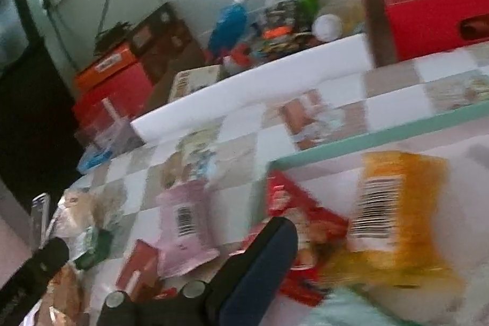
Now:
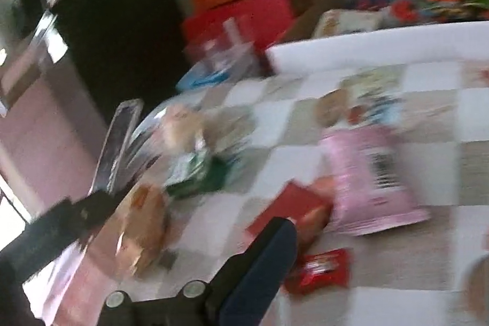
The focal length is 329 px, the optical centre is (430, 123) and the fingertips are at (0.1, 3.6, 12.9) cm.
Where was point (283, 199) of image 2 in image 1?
[134, 256]
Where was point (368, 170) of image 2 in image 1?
[175, 223]
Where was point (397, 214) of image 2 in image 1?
[198, 255]
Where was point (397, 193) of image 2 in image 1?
[193, 238]
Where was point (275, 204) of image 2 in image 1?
[130, 261]
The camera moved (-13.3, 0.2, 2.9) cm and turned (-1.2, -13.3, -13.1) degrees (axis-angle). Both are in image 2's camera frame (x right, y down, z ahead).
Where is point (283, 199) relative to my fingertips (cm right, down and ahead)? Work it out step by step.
Same point in image 1: (134, 256)
Lens distortion: too large to triangulate
Depth by eye ≈ 22.4 cm
Right of the camera ≈ -11.0 cm
Down from the camera ≈ 5.7 cm
Offset = (right, down, depth) − fingertips = (-11.0, 5.7, 22.4) − (0.1, 3.6, 12.9) = (-11.1, 2.1, 9.5) cm
If I closed now, would that point be between the fingertips? no
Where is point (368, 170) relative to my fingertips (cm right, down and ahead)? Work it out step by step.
Same point in image 1: (175, 223)
Lens distortion: too large to triangulate
Depth by eye ≈ 22.3 cm
Right of the camera ≈ -4.3 cm
Down from the camera ≈ 3.3 cm
Offset = (right, down, depth) − fingertips = (-4.3, 3.3, 22.3) − (0.1, 3.6, 12.9) = (-4.4, -0.3, 9.4) cm
If I closed now, would that point be between the fingertips? no
